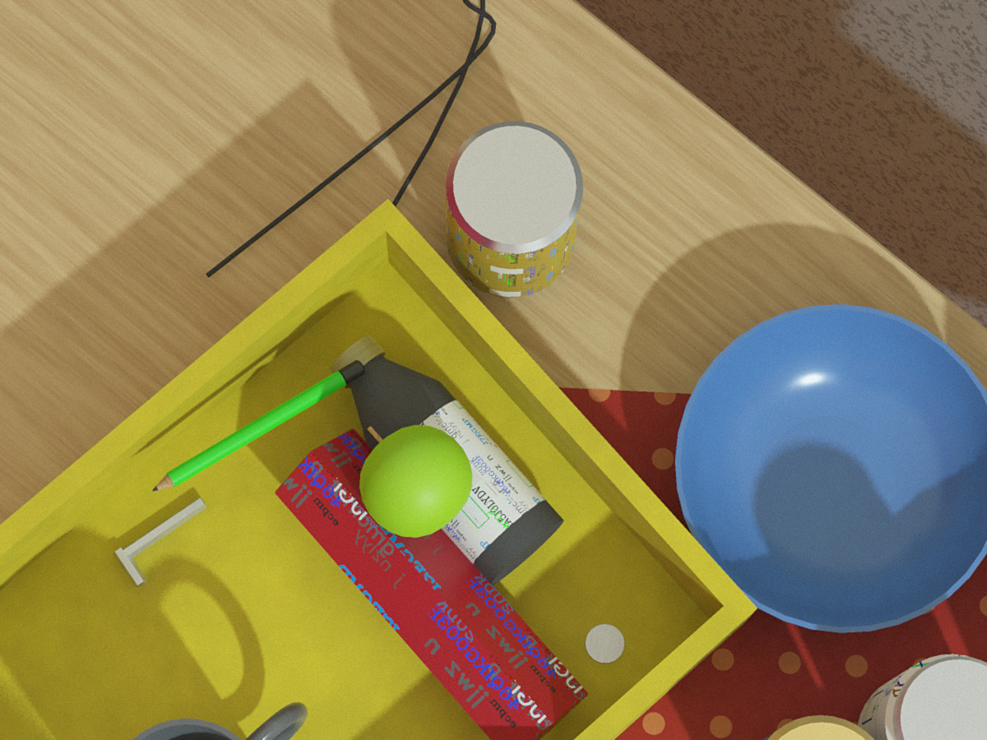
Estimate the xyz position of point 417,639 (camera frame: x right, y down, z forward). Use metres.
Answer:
(-0.041, 0.146, 1.500)

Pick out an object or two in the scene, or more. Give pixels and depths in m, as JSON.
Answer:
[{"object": "pen", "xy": [261, 425], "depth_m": 1.503}]

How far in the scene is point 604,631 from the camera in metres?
1.542

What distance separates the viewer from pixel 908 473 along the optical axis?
156.3 centimetres

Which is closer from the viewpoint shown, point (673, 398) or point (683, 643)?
point (683, 643)

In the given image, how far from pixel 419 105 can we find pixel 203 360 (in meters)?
0.215

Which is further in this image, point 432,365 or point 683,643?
point 432,365

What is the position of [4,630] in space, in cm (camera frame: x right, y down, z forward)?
(-27.2, 14.5, 153.9)

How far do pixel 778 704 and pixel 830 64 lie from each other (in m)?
0.646

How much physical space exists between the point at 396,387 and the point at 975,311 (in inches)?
34.00

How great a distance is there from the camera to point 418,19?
1619 millimetres

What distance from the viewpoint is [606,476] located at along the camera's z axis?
1.491 m

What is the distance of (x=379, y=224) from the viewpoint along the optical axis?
4.973 feet

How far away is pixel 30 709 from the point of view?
5.019 feet

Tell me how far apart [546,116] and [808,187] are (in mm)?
157

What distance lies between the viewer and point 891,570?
5.067 feet

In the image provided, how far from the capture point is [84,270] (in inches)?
62.41
